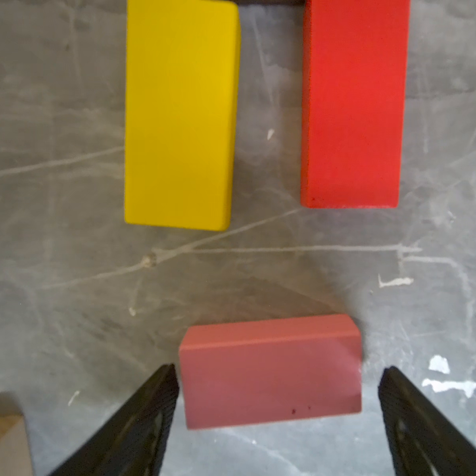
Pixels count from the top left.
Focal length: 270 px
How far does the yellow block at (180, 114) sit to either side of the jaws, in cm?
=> 2.7cm to the left or so.
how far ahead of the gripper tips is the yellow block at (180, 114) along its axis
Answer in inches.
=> Something like 0.8in.
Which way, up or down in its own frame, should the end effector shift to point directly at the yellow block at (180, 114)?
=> Shift up.
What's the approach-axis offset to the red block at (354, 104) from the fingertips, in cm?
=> Still 2.4cm.
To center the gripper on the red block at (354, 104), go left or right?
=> Right, I think.
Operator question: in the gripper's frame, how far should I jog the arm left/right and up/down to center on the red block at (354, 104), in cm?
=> Shift 2.4cm to the right and 8.4cm up.
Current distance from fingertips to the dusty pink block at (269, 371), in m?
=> approx 0.010m
